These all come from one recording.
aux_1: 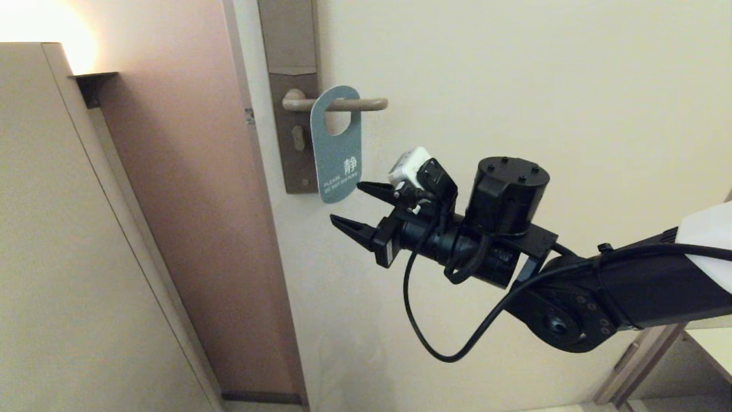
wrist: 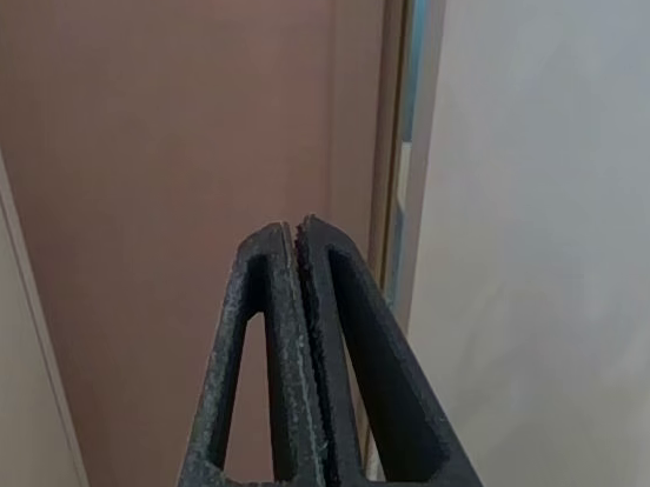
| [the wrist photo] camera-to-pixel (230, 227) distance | 740 mm |
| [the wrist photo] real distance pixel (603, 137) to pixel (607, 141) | 6 mm |
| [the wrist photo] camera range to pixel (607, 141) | 684 mm |
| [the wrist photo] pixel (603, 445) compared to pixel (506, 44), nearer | pixel (506, 44) |
